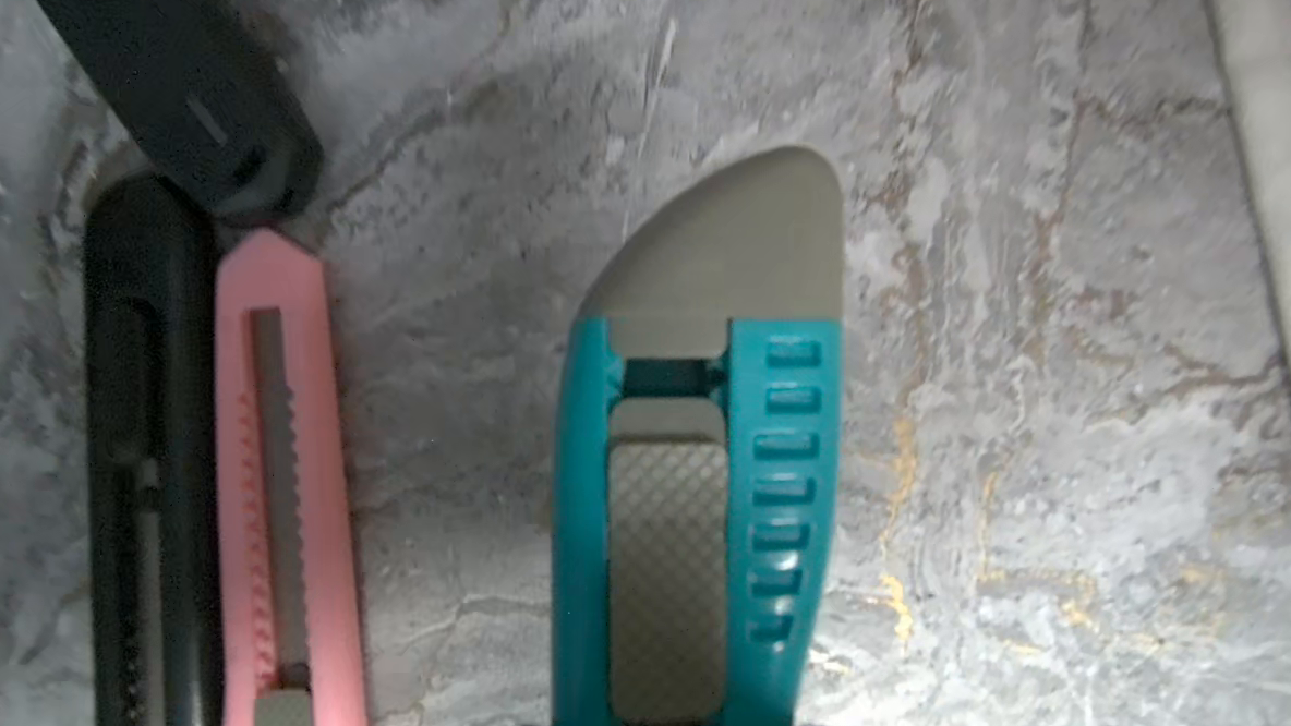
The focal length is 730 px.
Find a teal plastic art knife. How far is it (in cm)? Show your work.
Position in the image: (697, 532)
Opposite edges: (554, 593), (818, 602)
Apparent span = sqrt((818 - 554)**2 + (602 - 593)**2) = 264 px
Actual span ~ 2.9 cm
Depth = focal length * actual span / apparent span = 730 * 2.9 / 264 = 8.0 cm
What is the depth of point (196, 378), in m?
0.16
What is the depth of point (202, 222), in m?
0.17
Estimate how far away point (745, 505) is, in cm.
8.0
